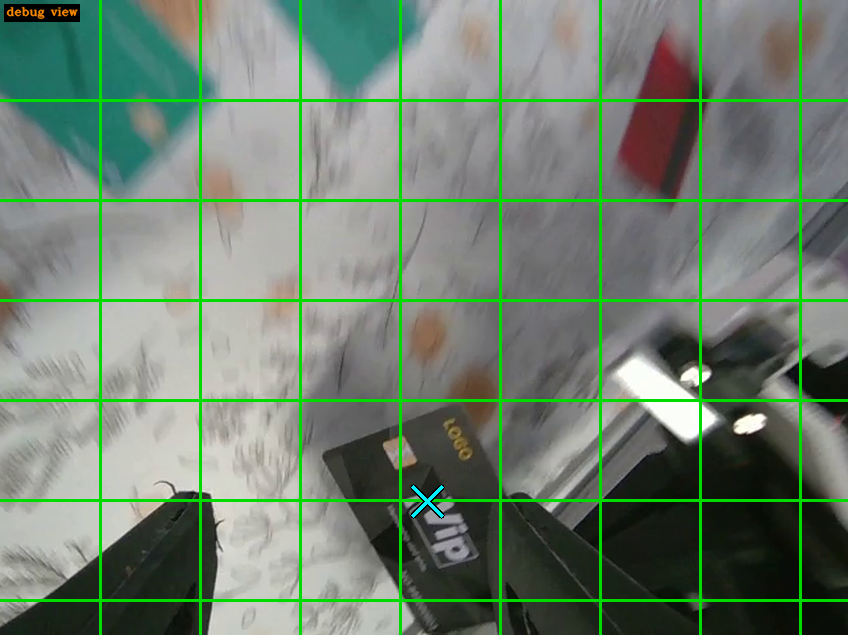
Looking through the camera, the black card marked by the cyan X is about 19.7 centimetres away.
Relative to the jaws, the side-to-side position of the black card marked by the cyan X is 2.6 centimetres right.
